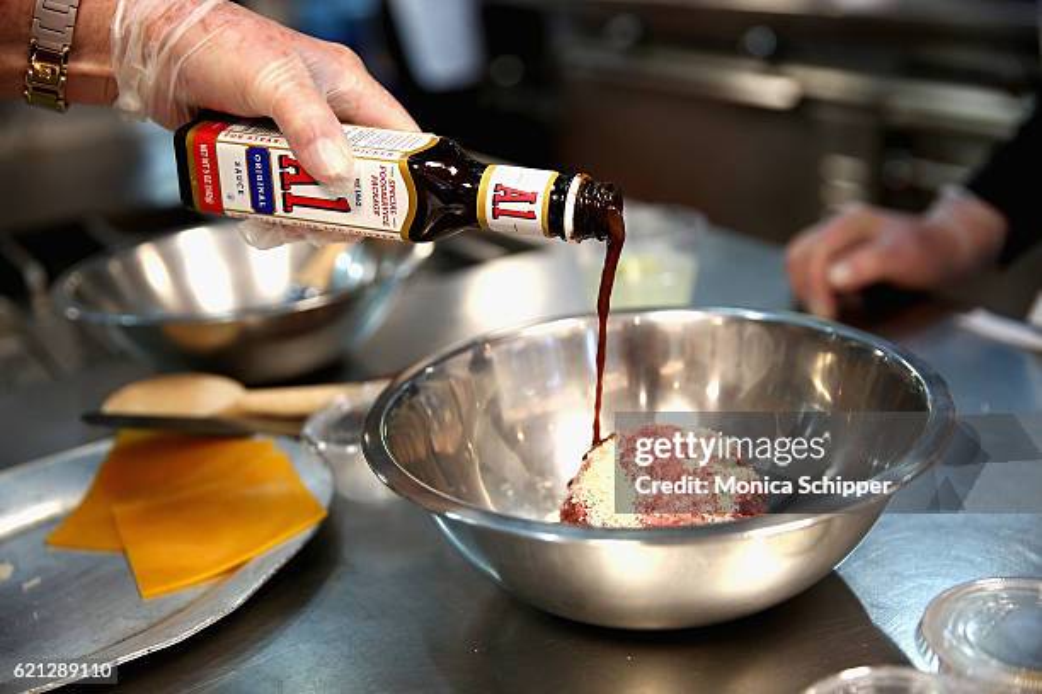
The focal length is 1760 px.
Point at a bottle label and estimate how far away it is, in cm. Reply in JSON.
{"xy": [293, 191], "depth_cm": 67.9}
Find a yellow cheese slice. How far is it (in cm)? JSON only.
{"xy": [155, 478], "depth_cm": 76.9}
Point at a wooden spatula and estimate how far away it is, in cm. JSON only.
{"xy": [232, 397], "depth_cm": 82.2}
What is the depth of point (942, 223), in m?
0.959
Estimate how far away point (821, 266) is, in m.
0.898
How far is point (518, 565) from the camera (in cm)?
61.7
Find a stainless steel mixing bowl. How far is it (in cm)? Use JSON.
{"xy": [658, 361], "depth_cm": 74.6}
